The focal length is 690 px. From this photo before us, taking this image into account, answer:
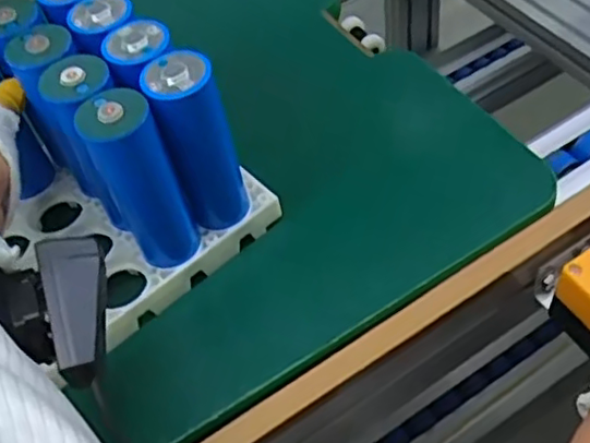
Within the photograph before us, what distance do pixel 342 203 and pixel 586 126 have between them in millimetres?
228

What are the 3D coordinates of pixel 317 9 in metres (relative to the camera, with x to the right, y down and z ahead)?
(0.022, -0.204, 0.662)

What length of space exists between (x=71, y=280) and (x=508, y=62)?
3.305ft

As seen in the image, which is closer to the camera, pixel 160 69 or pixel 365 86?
pixel 160 69

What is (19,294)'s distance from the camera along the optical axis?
337mm

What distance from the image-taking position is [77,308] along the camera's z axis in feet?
1.123

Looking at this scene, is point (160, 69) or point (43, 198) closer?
point (160, 69)

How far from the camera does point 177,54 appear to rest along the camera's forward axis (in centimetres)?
41.5

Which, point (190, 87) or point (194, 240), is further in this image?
point (194, 240)

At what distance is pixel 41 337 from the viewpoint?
1.108 ft

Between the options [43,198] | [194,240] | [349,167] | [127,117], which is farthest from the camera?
[349,167]

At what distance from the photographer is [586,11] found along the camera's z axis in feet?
2.635

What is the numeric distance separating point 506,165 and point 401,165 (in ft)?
0.293

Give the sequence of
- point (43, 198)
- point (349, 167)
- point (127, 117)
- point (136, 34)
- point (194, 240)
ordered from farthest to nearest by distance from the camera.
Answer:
point (349, 167) → point (43, 198) → point (194, 240) → point (136, 34) → point (127, 117)

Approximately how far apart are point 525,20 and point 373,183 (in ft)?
1.291

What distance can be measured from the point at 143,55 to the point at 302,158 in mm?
227

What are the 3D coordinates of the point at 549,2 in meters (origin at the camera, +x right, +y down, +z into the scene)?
(0.313, -0.270, 0.839)

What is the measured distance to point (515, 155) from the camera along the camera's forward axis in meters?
0.544

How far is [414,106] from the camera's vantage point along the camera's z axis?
0.599m

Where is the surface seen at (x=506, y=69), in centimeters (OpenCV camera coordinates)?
(36.8, -26.5, 118.9)

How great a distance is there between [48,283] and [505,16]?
71.4 centimetres

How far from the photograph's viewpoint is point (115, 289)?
49.7 cm

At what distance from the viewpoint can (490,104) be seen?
4.049ft
